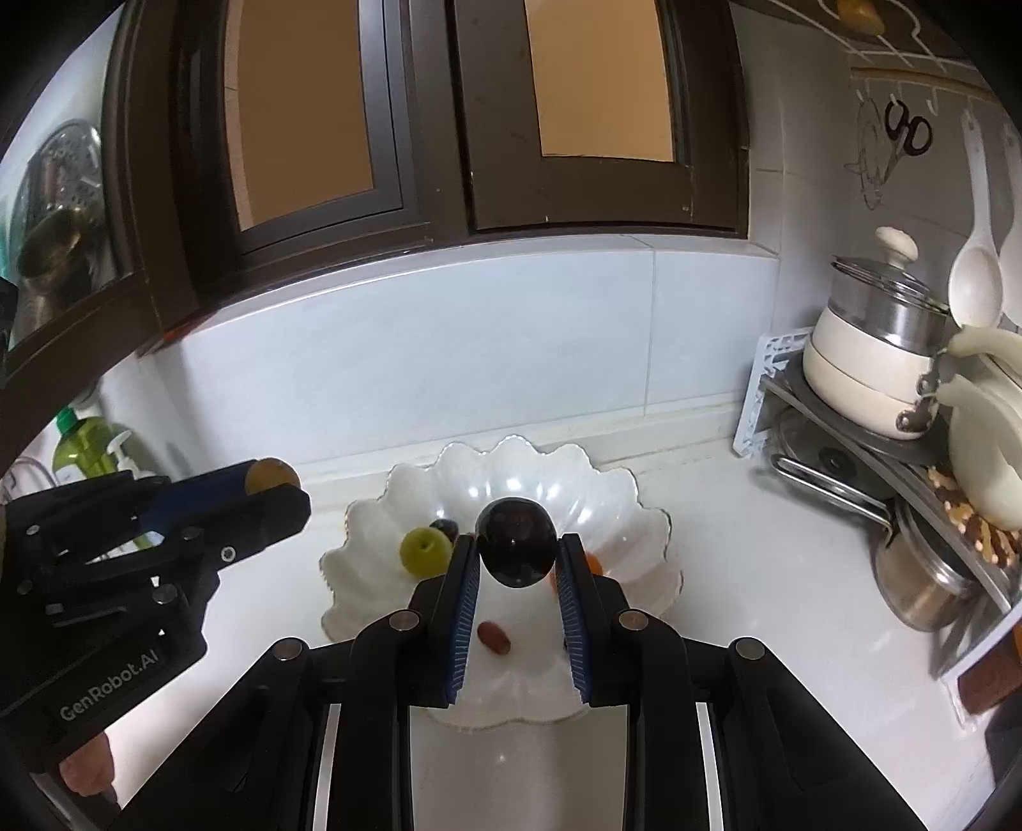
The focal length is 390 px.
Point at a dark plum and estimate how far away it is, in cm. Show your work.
Pixel: (516, 537)
Endpoints: (503, 499), (531, 584)
Size in pixels = √((531 - 503)² + (584 - 499)²) = 89 px
Physical size ≈ 2.8 cm
Depth = focal length · physical size / size in pixels = 390 · 2.8 / 89 = 12.3 cm
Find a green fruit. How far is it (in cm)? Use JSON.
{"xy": [427, 549], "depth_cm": 32.2}
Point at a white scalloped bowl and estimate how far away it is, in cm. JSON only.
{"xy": [523, 685], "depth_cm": 25.2}
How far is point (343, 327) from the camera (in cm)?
33.8
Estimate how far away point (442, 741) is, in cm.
22.4
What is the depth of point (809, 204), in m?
0.32
